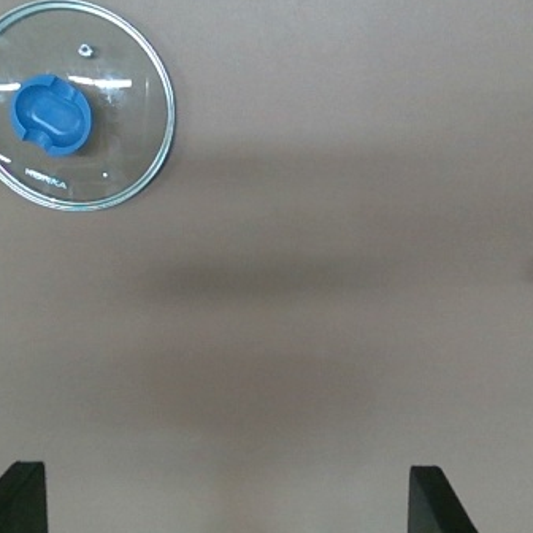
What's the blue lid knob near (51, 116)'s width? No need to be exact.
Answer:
Roughly 61 millimetres.
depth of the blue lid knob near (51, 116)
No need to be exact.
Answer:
The camera is 472 millimetres from the blue lid knob near (51, 116).
